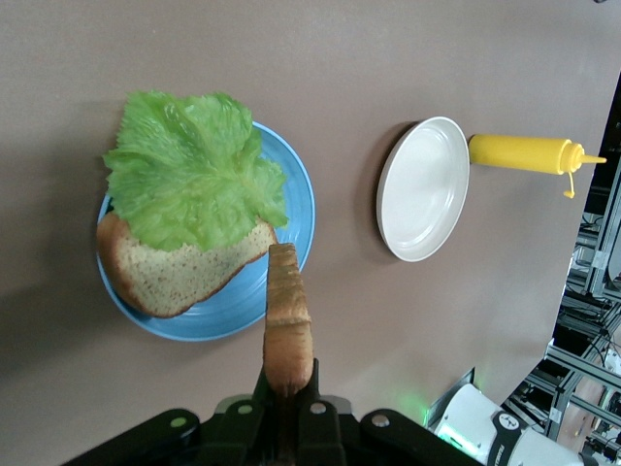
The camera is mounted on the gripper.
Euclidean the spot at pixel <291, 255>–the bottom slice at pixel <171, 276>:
0.159 m
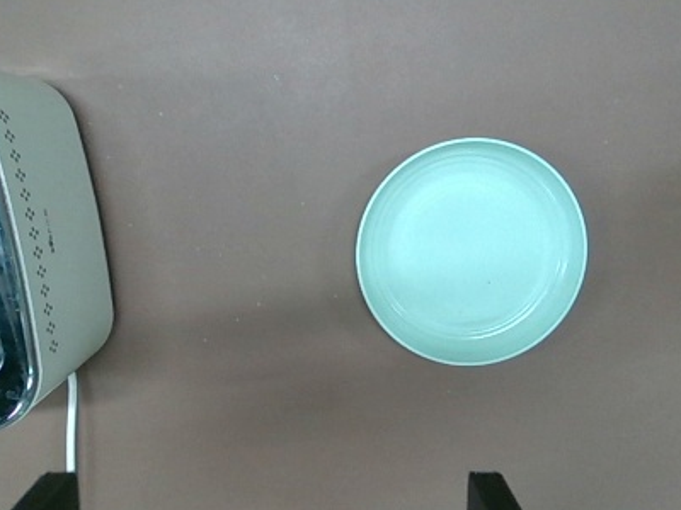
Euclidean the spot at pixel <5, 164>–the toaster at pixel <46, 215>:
0.056 m
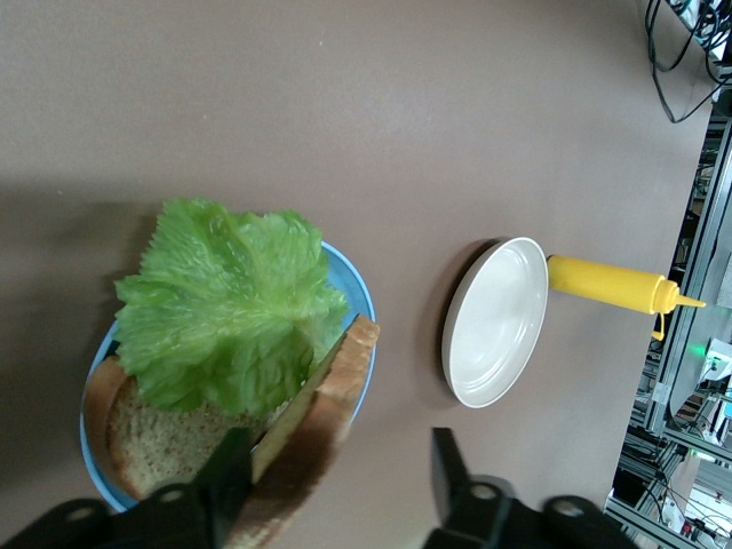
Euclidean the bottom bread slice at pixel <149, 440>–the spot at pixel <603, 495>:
1.376 m
